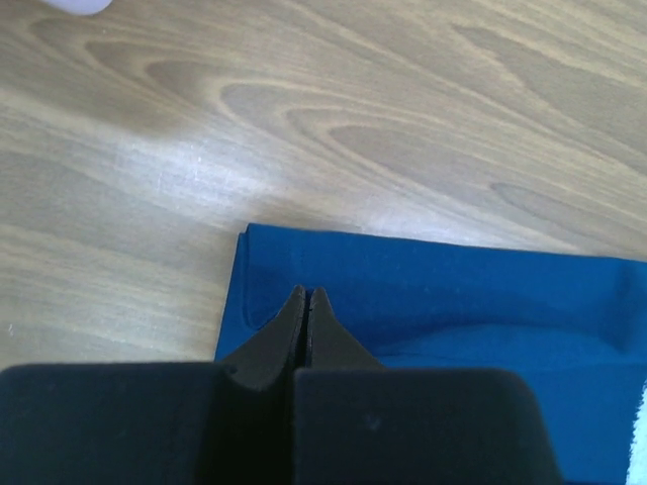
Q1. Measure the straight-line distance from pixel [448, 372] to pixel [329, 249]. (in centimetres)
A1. Approximately 17.4 centimetres.

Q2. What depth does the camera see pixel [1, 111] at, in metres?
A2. Approximately 0.178 metres.

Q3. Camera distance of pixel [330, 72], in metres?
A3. Approximately 0.201 metres.

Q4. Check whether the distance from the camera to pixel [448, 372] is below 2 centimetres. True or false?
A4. False.

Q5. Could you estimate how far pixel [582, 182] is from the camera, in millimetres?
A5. Approximately 230 millimetres.

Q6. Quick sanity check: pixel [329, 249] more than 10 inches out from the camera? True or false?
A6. False.

